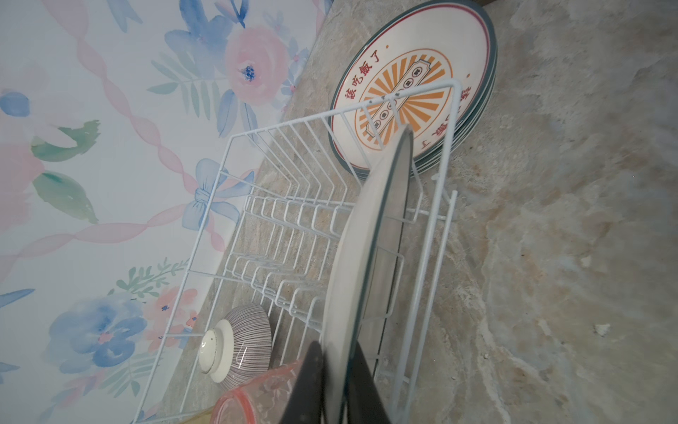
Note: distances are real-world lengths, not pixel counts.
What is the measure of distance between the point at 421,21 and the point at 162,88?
1.359ft

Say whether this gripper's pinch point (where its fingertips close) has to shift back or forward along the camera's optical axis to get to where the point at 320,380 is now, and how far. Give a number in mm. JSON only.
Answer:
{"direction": "back", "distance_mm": 20}

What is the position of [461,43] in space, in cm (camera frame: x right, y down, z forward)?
(13.3, -17.0, 24.8)

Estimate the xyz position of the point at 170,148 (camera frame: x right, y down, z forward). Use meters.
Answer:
(-0.299, -0.119, 0.436)

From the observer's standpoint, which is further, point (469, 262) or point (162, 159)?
point (162, 159)

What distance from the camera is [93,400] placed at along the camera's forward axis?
47.0 centimetres

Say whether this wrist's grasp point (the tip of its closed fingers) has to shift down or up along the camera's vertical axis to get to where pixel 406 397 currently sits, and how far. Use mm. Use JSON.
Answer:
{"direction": "down", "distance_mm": 103}

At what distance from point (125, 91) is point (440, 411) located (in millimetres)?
572

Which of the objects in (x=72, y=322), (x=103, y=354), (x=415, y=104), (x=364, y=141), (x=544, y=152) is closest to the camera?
(x=544, y=152)

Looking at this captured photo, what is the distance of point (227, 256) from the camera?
514 mm

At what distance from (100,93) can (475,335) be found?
0.569 meters

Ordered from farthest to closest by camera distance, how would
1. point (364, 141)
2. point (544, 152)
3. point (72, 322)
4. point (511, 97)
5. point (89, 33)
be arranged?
point (72, 322), point (89, 33), point (364, 141), point (511, 97), point (544, 152)

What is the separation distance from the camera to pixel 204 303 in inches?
20.46

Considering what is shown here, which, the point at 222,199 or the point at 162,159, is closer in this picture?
the point at 162,159

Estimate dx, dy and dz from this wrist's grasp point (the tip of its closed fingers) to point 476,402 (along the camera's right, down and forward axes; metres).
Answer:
(0.115, 0.087, 0.096)

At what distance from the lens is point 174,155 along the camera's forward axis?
1.452 feet

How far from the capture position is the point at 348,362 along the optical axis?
0.076 metres

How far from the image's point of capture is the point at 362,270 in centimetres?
7.8

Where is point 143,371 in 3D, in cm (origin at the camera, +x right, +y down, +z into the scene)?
(-41.3, 31.1, 51.6)

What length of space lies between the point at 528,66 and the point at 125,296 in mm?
688

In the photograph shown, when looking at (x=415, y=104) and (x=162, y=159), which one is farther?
(x=162, y=159)

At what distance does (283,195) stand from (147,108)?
26.1cm

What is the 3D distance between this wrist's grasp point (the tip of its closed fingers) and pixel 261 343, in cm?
24.7

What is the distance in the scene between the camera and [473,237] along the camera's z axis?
8.74 inches

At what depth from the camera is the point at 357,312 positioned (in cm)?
7.8

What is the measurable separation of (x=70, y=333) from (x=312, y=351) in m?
0.582

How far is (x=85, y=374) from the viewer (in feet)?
1.477
